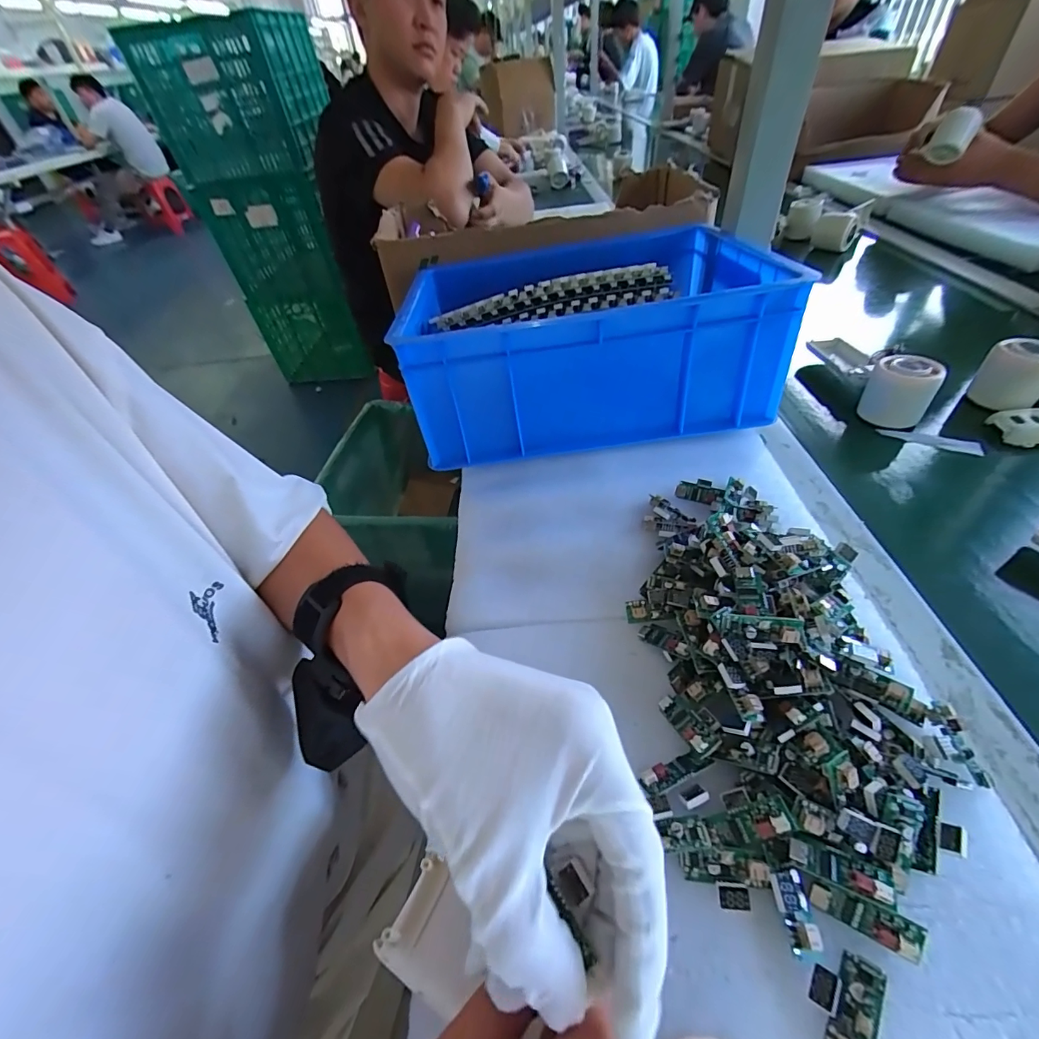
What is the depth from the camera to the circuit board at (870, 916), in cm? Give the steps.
Edges: (800, 878), (924, 947)
True span parallel to the image plane: about 5.9 cm
Span in pixels = sqrt((924 - 800)^2 + (947 - 878)^2) = 142 px
Focal length: about 460 px
Depth = focal length * true span / span in pixels = 460 * 5.9 / 142 = 19.1 cm
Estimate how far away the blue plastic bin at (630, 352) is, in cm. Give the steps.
Edges: (388, 339), (818, 277)
True span parallel to the image plane: about 45.8 cm
Span in pixels = sqrt((818 - 388)^2 + (339 - 277)^2) = 434 px
Depth = focal length * true span / span in pixels = 460 * 45.8 / 434 = 48.5 cm
